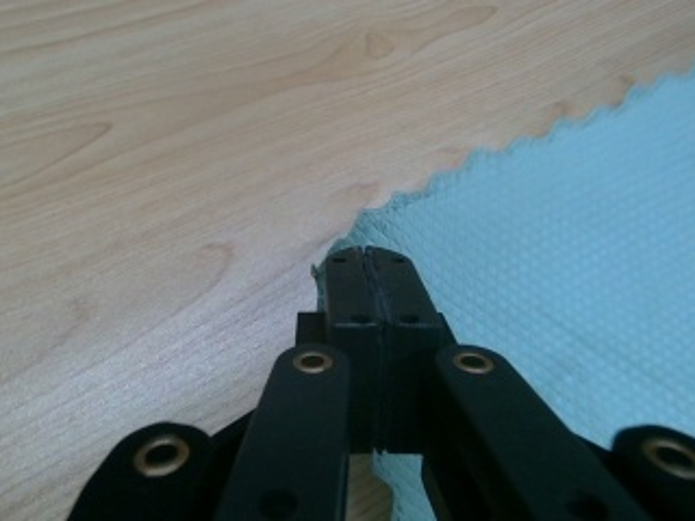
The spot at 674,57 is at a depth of 199 mm.
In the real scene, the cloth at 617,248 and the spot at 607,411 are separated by 57 mm, point to point.
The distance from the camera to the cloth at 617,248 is 142 mm.
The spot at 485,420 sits 61 mm from the camera.
